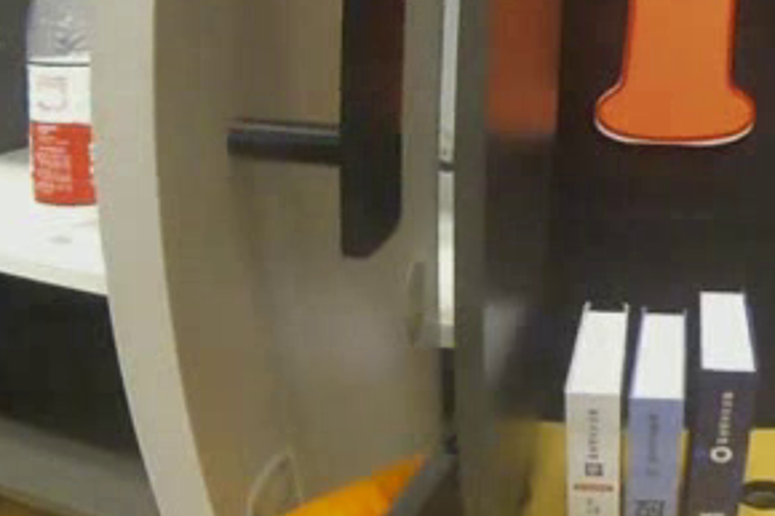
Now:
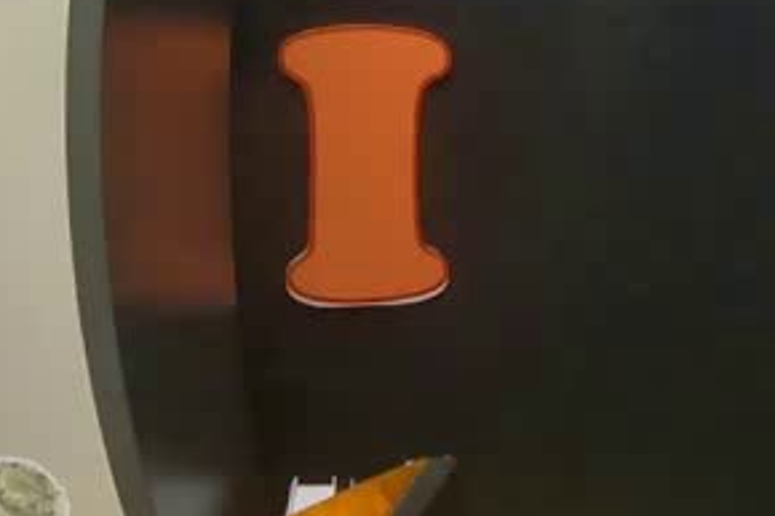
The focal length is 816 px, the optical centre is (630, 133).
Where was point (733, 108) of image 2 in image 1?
out of view
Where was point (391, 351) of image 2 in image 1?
[692, 190]
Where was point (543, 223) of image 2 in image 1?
out of view
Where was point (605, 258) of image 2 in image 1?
out of view
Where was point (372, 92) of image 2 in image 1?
out of view
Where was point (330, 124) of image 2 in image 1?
out of view
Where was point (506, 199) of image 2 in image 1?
out of view
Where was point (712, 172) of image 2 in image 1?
out of view
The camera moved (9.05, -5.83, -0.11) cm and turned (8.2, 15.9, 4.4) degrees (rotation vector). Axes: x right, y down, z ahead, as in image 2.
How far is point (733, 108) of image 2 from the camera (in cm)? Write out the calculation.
Same point in image 1: out of view, so can't triangulate
Depth ≈ 83.8 cm
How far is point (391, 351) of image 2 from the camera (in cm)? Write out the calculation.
Same point in image 1: (692, 190)
Lens distortion: too large to triangulate
Depth ≈ 77.2 cm
